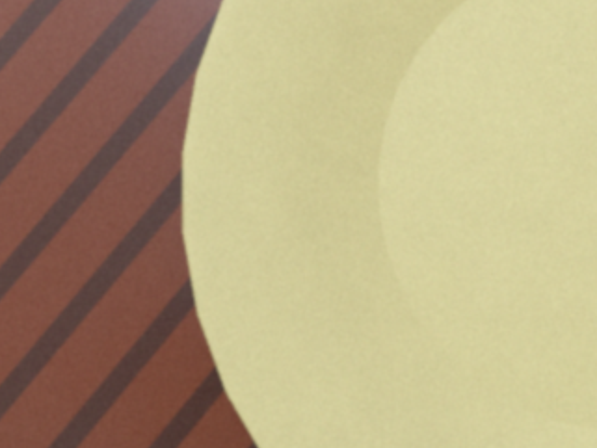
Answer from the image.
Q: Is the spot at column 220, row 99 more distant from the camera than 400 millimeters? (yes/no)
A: no
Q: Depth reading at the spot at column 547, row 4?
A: It's roughly 181 millimeters from the lens.
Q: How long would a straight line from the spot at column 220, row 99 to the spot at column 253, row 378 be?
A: Approximately 63 millimeters.
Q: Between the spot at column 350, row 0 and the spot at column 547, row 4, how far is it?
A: I'd say 50 millimeters.
